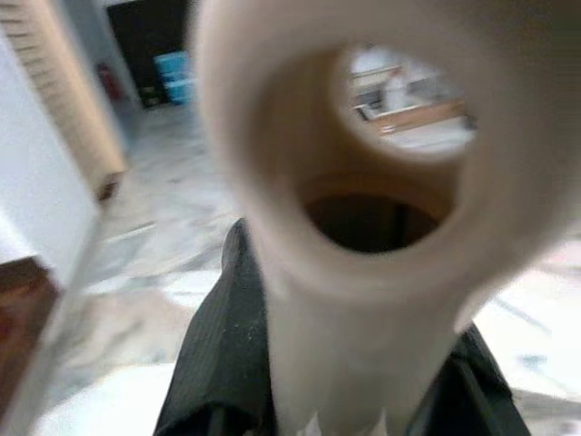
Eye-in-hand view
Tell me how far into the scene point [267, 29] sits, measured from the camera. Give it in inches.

Estimated at 1.7 inches.

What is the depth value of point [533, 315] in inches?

Looks like 36.2 inches.

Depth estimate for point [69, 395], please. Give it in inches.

Estimated at 37.5 inches.

